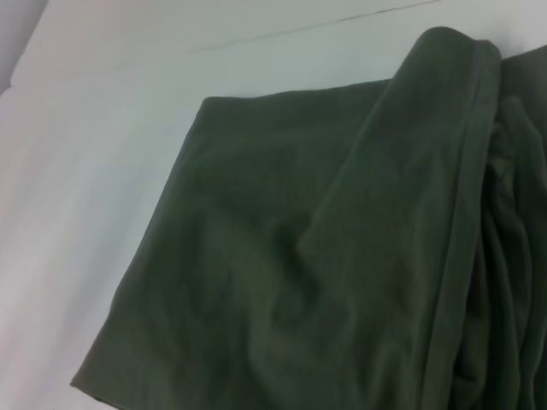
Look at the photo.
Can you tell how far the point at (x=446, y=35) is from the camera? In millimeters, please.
312 mm
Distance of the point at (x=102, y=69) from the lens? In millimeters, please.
579 mm
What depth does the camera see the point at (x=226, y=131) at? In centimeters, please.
39.9 cm
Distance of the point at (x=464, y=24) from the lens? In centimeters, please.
32.0 cm
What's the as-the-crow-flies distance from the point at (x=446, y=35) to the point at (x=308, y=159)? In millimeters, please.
110 mm
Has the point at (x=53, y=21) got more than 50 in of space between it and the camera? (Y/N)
N
